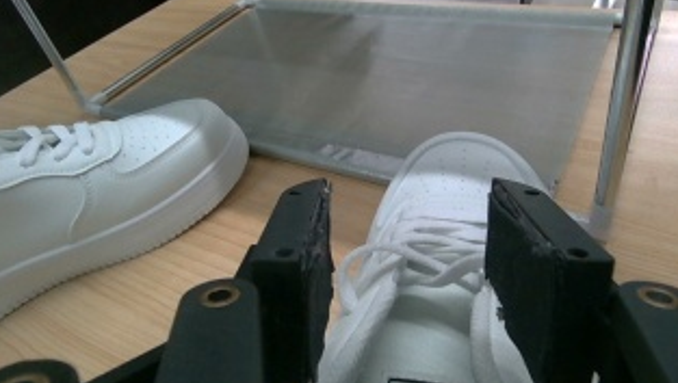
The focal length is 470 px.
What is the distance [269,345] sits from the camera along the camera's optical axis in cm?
7.8

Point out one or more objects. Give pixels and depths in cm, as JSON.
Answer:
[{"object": "rack leg", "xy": [622, 70], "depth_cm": 18.5}]

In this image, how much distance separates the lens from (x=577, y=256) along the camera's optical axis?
0.071m

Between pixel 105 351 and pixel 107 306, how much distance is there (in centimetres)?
3.3

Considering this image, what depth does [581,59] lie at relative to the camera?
0.375 meters

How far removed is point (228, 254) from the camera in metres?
0.304

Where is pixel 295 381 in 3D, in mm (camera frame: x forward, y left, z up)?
(79, 7, -32)

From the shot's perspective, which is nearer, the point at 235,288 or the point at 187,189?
the point at 235,288

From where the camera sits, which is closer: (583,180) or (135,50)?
(583,180)

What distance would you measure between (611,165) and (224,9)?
527 millimetres

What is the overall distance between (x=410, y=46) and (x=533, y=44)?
0.113 metres

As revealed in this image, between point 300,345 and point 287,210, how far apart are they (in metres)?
0.026

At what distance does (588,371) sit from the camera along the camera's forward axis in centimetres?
7.3

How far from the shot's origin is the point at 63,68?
1.530ft

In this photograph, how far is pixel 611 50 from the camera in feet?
1.231

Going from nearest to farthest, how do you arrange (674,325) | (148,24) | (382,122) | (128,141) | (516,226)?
(674,325), (516,226), (128,141), (382,122), (148,24)

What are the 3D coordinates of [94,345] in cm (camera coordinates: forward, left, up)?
(27.6, 13.8, -8.7)

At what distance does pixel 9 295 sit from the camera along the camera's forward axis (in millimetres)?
297
